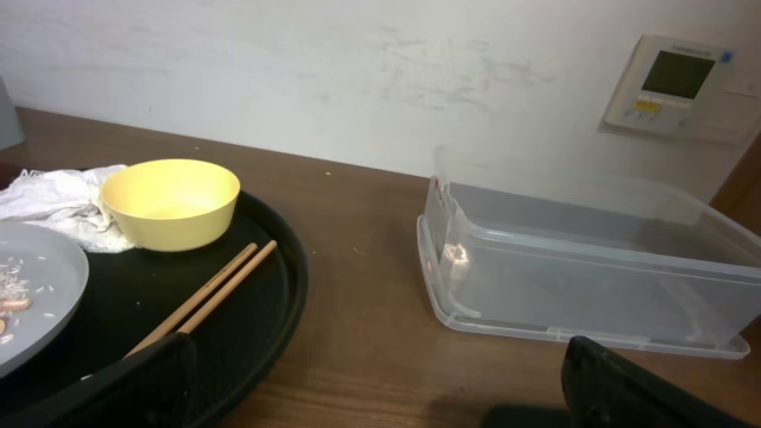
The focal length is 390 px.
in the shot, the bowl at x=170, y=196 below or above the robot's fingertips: above
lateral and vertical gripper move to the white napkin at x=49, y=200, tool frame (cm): 29.3 left and 6.0 down
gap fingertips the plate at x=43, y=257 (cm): 35.5
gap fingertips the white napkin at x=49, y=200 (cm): 38.3
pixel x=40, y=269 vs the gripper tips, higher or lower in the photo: higher
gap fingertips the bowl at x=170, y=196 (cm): 38.8
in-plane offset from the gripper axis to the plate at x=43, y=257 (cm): 27.9 left and 9.4 down
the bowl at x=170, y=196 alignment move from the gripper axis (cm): 22.3 left and 8.4 down
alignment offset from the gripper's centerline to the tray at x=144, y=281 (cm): 19.8 left and 11.6 down
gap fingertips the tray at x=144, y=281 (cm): 30.2
